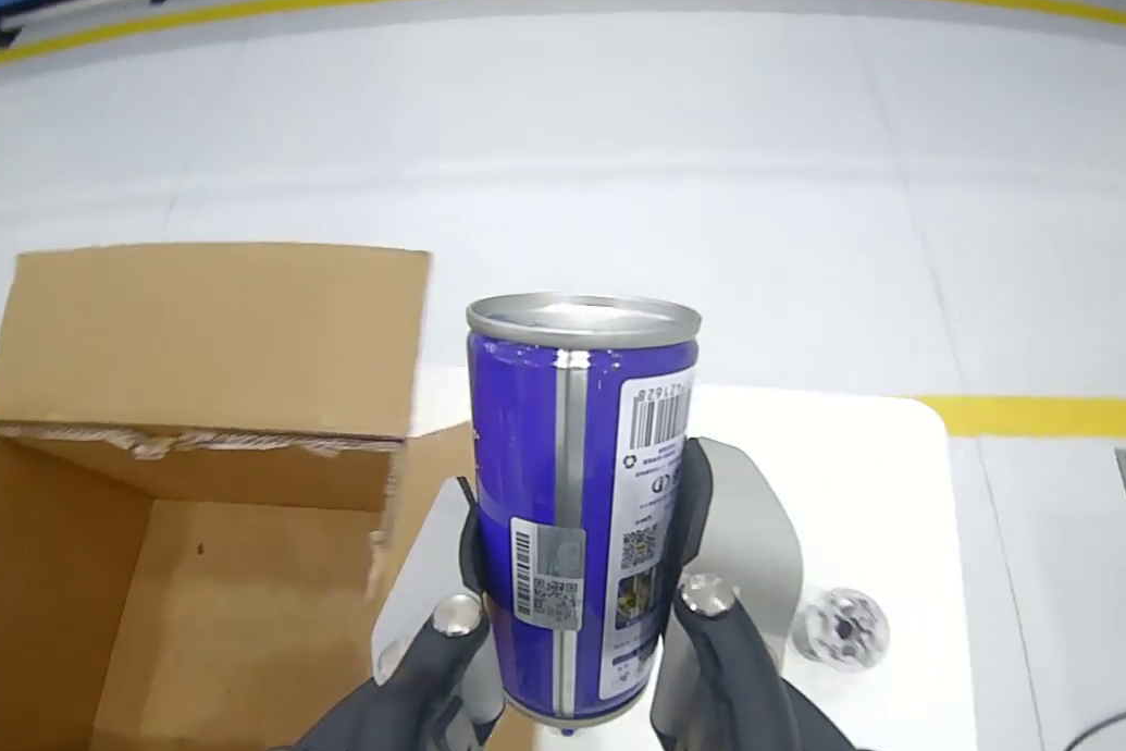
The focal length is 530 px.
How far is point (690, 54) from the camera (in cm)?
155.6
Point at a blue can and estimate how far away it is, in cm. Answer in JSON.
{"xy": [577, 384], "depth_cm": 8.4}
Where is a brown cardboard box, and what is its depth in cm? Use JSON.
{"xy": [181, 492], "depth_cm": 43.1}
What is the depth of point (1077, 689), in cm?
91.7
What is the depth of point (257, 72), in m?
1.577
